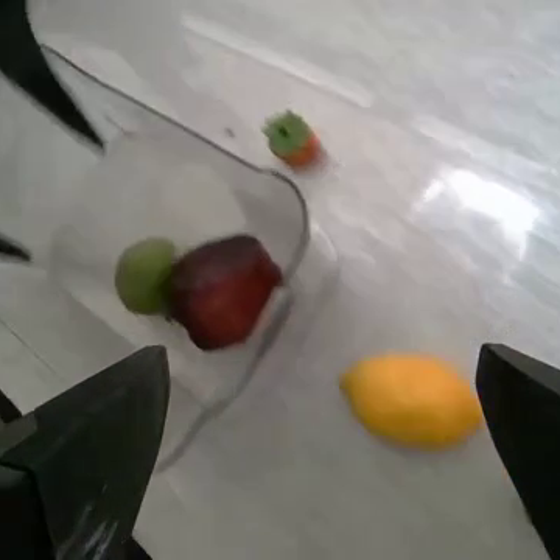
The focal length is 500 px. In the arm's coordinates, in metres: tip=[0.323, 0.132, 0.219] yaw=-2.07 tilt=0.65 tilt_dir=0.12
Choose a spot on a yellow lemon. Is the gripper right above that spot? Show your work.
Yellow lemon: at (414, 402)
Going straight down, the gripper lands at: (431, 364)
Error right in the image: about -0.008 m
Error up in the image: about -0.020 m
Image right, in the arm's axes = (cos(yaw), sin(yaw)) = (cos(-2.07), sin(-2.07)) = (-0.479, -0.878)
Image up, in the arm's axes = (-sin(yaw), cos(yaw)) = (0.878, -0.479)
Move = error right * image right + error up * image up = -0.008 * (-0.479, -0.878) + (-0.020) * (0.878, -0.479) = (-0.014, 0.017) m
Goal = tip + move = (0.323, 0.132) + (-0.014, 0.017) = (0.309, 0.149) m
Length of the move = sqrt((-0.014)^2 + 0.017^2) = 0.022 m
Lined up (within 0.02 m)? 0.022 >= 0.02, so no
